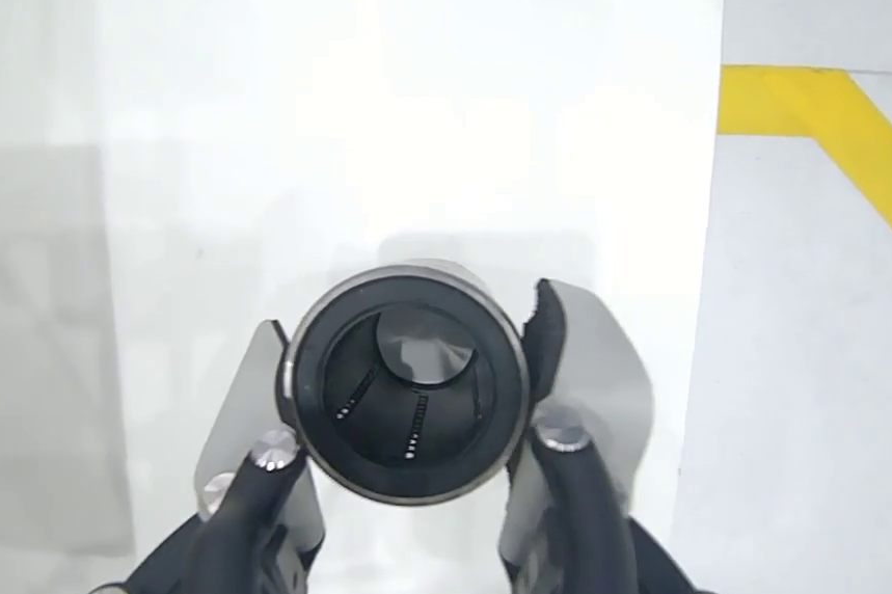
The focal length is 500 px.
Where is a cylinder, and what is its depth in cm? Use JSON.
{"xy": [359, 402], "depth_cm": 11.9}
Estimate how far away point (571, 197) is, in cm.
15.6
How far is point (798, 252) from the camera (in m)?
0.701
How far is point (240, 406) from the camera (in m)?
0.097
